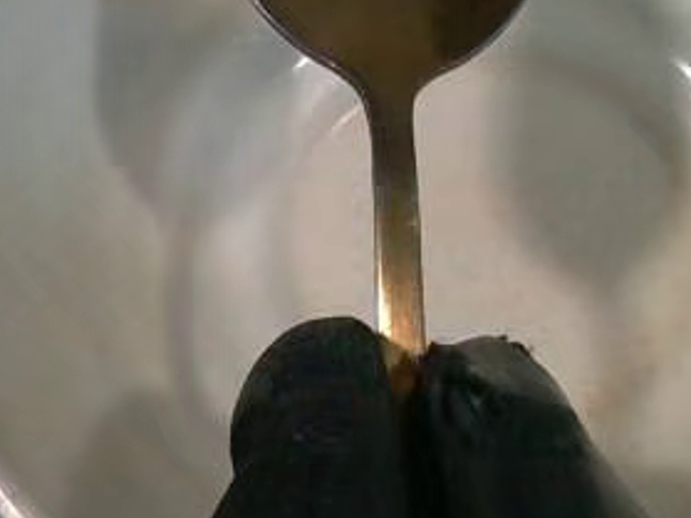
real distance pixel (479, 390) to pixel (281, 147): 3.6 inches
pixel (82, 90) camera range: 5.8 inches
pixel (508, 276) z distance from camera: 6.3 inches
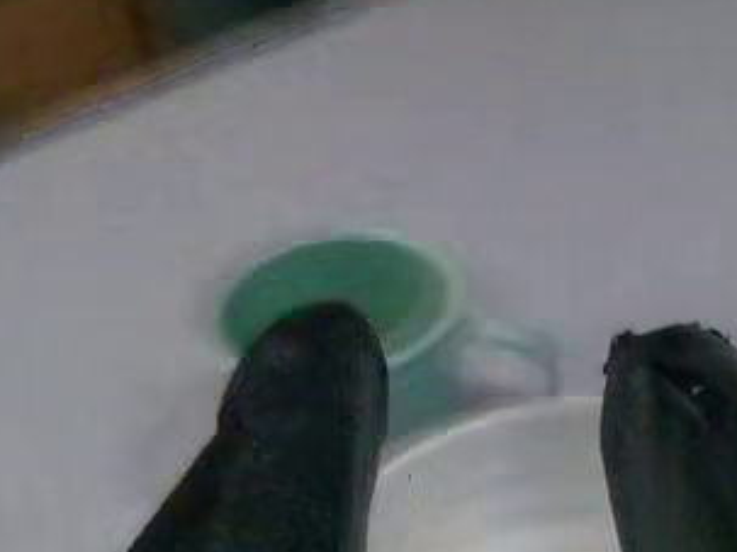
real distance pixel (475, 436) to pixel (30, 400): 9.1 inches
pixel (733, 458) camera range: 2.8 inches
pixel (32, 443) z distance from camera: 15.7 inches
